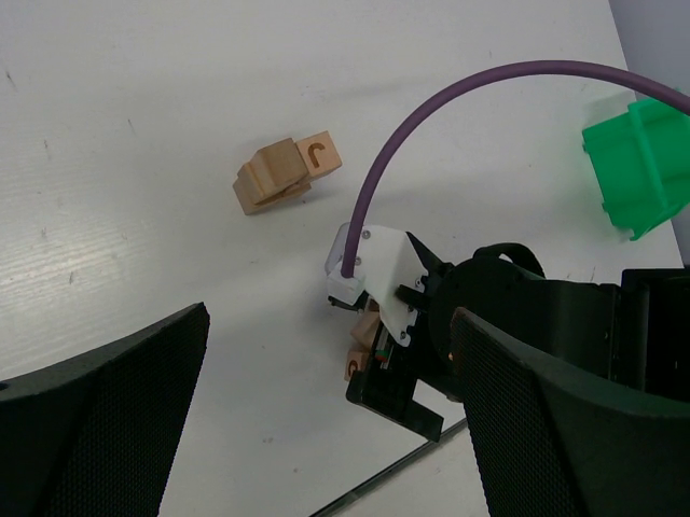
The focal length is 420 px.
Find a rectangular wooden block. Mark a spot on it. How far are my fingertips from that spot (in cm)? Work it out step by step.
Where the fingertips would meet: pixel (326, 311), depth ~ 14.9 cm
Rectangular wooden block: pixel (317, 150), depth ~ 32.6 cm
Forward = object depth - fingertip depth = 32.6 - 14.9 = 17.7 cm
Right of the fingertips ~ -1.4 cm
Down from the fingertips ~ -10.3 cm
Total distance = sqrt(forward**2 + right**2 + down**2) = sqrt(17.7**2 + (-1.4)**2 + (-10.3)**2) = 20.5 cm
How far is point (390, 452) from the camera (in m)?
0.43
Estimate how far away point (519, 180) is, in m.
0.54
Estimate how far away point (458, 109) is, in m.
0.51
